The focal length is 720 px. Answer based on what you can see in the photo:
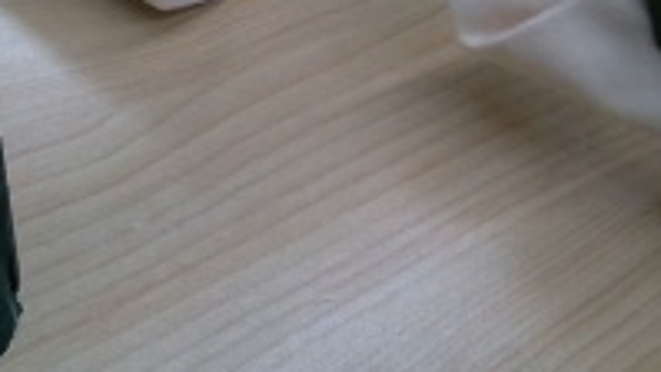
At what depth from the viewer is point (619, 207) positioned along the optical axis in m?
0.193

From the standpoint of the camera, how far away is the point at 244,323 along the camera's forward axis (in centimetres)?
15.4

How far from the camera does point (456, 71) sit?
217mm

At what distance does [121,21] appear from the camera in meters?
0.208

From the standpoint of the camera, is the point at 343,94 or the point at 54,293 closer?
the point at 54,293

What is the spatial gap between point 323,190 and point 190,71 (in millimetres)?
53

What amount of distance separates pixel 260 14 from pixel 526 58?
0.085 m

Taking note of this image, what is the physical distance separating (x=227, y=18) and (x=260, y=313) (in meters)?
0.100

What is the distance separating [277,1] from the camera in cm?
22.5

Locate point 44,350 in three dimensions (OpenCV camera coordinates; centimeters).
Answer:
(-5.7, 3.3, 14.2)

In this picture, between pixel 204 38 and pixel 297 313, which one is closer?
pixel 297 313

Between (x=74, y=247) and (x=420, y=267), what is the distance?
79mm

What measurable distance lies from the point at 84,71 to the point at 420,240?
0.329 feet

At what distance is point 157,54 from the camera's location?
0.201m

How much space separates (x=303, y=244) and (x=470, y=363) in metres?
0.045

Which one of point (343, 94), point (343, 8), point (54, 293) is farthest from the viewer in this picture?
point (343, 8)

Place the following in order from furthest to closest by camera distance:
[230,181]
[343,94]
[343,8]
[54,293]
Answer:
[343,8] → [343,94] → [230,181] → [54,293]

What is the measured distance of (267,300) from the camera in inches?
6.23

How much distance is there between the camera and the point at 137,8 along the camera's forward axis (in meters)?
0.212

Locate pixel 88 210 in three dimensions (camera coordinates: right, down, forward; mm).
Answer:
(-56, 6, 164)

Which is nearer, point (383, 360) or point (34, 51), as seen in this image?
point (383, 360)

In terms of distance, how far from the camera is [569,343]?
0.539ft

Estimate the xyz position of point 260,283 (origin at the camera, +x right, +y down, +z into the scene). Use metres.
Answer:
(-0.016, 0.022, 0.160)
